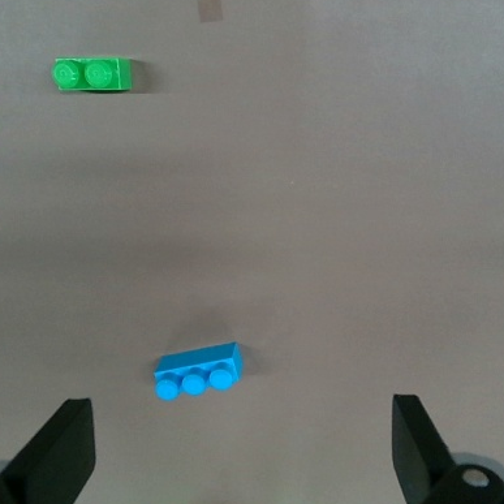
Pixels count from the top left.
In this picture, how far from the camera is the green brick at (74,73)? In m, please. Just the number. 0.485
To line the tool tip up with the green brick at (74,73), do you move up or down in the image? up
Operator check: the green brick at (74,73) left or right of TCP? left
